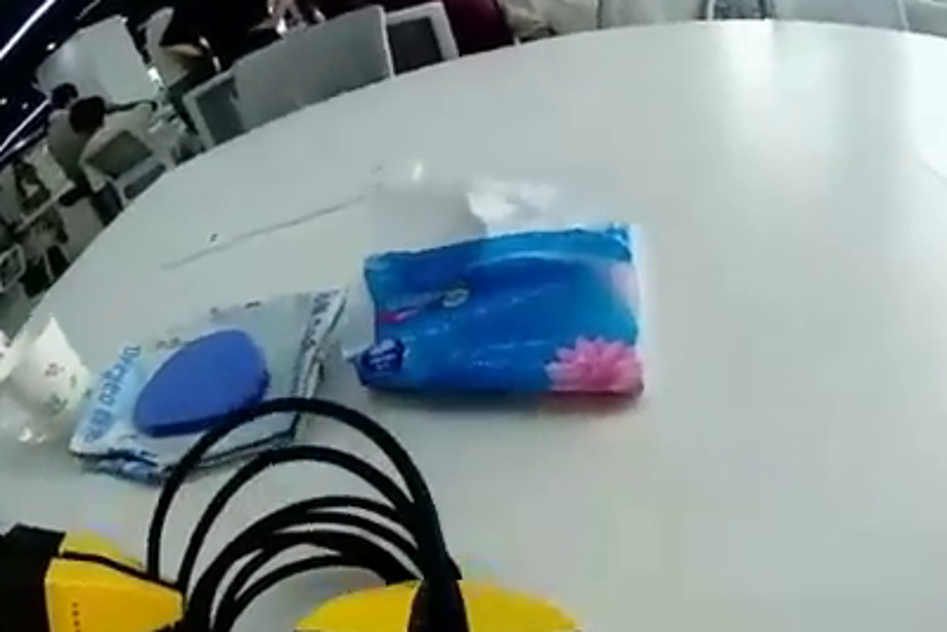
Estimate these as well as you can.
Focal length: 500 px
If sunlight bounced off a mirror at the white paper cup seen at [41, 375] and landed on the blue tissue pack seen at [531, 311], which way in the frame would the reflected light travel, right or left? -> right
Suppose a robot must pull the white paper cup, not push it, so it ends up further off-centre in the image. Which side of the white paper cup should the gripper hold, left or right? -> left
